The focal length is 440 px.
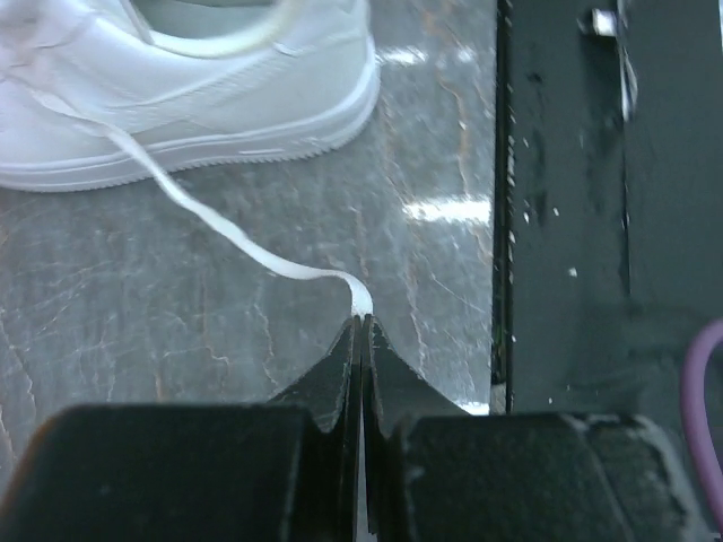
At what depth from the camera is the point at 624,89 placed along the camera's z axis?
24.1 centimetres

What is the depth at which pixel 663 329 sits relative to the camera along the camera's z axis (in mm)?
223

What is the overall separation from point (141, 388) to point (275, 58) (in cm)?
18.9

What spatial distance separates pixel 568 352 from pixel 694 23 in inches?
7.68

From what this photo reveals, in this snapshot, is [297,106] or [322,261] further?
[322,261]

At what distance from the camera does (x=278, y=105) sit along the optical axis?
0.653 ft

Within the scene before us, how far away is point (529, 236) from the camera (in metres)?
0.238

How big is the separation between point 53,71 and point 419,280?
190 mm

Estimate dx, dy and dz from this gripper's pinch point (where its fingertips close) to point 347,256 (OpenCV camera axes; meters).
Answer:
(-0.010, -0.027, 0.096)

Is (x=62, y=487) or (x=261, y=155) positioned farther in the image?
(x=261, y=155)

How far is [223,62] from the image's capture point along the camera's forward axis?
0.569ft

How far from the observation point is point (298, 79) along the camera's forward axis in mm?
187

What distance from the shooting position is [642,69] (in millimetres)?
241

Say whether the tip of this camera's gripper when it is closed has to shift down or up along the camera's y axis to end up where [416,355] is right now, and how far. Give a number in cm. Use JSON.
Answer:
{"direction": "down", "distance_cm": 2.5}

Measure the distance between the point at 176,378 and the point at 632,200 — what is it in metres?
0.265

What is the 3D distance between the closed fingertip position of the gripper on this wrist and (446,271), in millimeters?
103

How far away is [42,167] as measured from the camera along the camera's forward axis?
0.775 ft

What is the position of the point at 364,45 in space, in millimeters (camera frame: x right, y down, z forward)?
(-2, -104, 202)

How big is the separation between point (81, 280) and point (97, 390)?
0.064 m

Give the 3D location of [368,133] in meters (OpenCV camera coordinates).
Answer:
(0.000, -0.080, 0.254)

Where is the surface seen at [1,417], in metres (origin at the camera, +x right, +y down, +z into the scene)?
(-0.209, 0.083, 0.250)

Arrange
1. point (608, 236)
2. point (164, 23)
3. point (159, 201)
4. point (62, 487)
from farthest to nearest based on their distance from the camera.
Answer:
point (159, 201)
point (608, 236)
point (164, 23)
point (62, 487)

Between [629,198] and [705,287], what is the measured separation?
59 mm

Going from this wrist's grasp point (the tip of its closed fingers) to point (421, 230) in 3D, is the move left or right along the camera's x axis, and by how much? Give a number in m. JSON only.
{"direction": "right", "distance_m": 0.031}

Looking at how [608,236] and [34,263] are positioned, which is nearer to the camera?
[608,236]

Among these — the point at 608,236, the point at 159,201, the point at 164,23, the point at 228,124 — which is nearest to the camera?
the point at 164,23

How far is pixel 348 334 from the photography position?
12.9 centimetres
